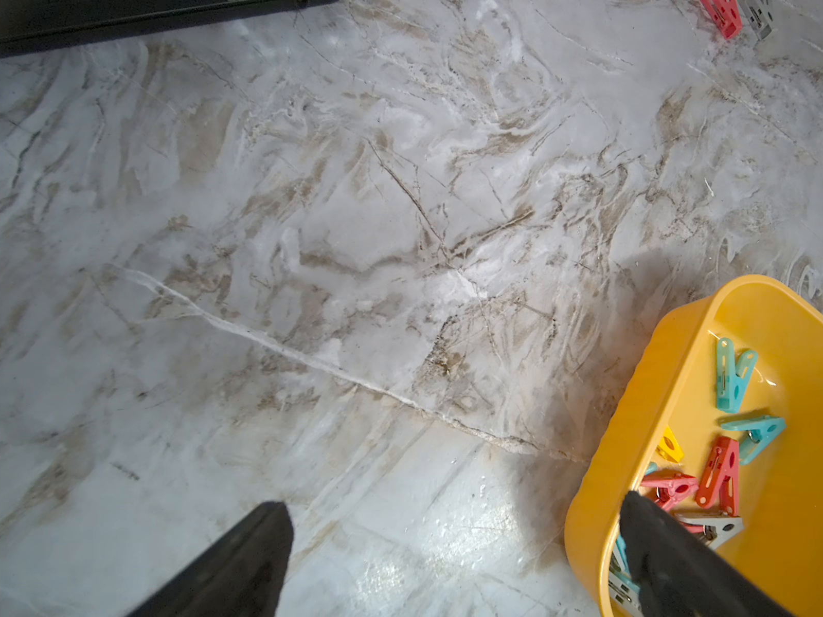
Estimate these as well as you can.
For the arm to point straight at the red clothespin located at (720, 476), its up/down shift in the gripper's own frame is 13.7 centimeters down.
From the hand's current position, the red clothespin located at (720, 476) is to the right.
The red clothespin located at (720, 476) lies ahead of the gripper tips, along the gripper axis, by 12.7 centimeters.
